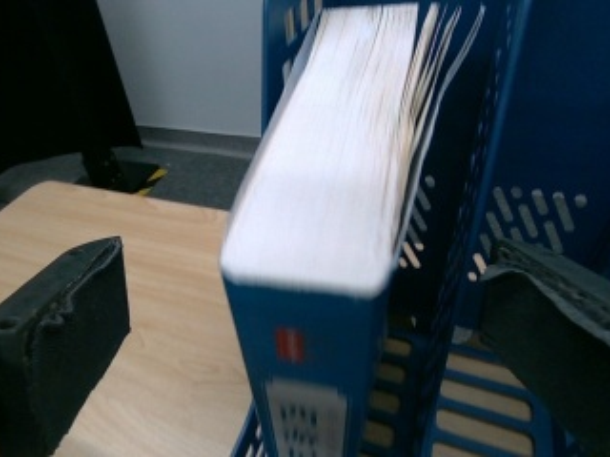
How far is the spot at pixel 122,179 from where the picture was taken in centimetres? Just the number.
151.7
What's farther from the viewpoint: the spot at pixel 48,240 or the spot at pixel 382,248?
spot at pixel 48,240
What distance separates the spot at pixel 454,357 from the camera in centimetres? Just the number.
32.4
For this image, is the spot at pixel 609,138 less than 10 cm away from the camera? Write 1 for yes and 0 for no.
0
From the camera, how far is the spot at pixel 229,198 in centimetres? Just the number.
141.8
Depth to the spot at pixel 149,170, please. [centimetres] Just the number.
158.1
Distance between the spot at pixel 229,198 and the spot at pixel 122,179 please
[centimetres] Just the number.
44.9
